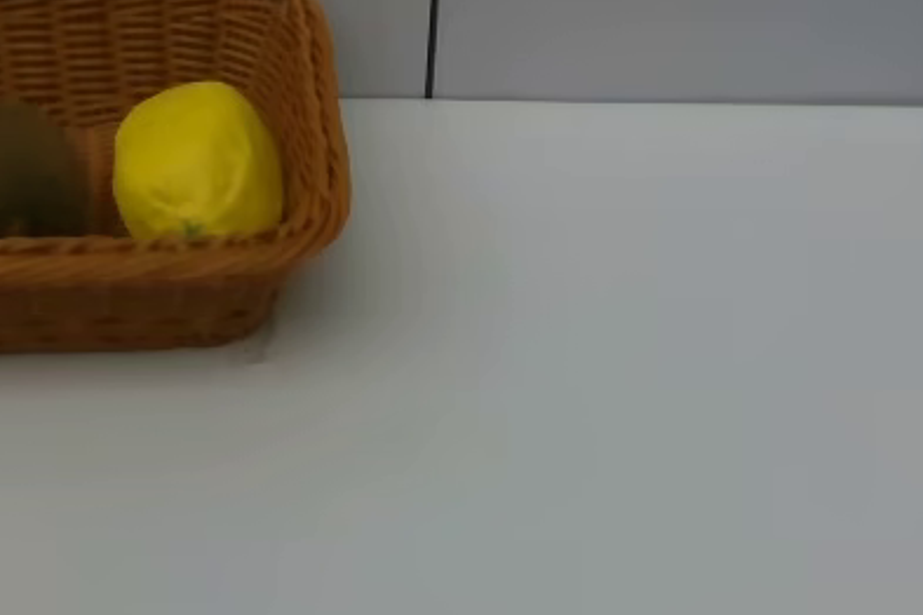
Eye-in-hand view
**Which image half, left or right, should the arm drop a lid in so it is on the other side from the part of the orange-tan basket at (x=78, y=45)?**
right

**Suppose the photo fades out column by column, beginning on the right. Is the lemon gone before the middle of the picture?**
no

**Does the part of the orange-tan basket at (x=78, y=45) fall inside the left half of the frame?**
yes

